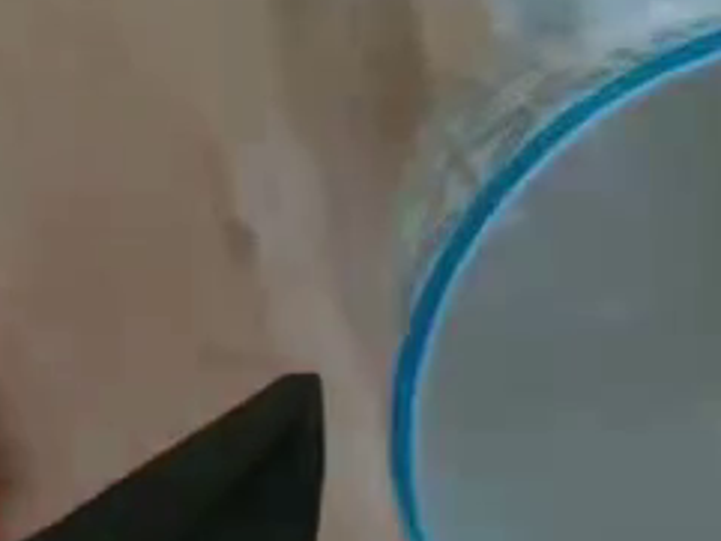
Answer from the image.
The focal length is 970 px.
The z-distance from the camera to point 339,234 is 19 cm.
From where the picture was taken, point 462,61 is about 18 cm away.
The segment joining point 216,405 and point 462,61 has a length of 8 cm.
The range from the camera to point 139,37 is 18 cm.
Point 216,405 sits 20 cm from the camera.
